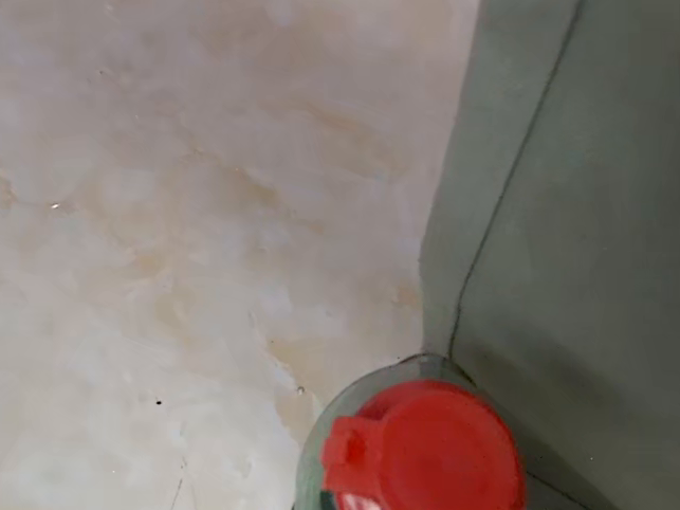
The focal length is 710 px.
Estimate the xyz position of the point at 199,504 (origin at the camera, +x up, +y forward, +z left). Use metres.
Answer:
(-0.099, 0.292, 0.061)

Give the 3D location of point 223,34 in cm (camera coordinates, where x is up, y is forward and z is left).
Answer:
(10.8, 38.3, 6.3)

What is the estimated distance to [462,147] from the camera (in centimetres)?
13.6

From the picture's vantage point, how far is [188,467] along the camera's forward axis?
298mm

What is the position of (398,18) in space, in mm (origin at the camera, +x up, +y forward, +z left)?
(114, 384, -29)

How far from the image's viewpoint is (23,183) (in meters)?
0.35

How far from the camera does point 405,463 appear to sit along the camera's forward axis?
100mm

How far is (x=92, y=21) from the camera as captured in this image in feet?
1.27

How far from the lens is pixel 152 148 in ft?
1.17

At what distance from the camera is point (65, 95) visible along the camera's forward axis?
14.58 inches

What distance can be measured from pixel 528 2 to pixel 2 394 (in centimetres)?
29.1

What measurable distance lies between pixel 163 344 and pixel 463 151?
0.22m

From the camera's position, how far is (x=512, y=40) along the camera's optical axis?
0.11 m

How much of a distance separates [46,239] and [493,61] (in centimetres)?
28.2

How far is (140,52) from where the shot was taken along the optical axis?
0.38 metres
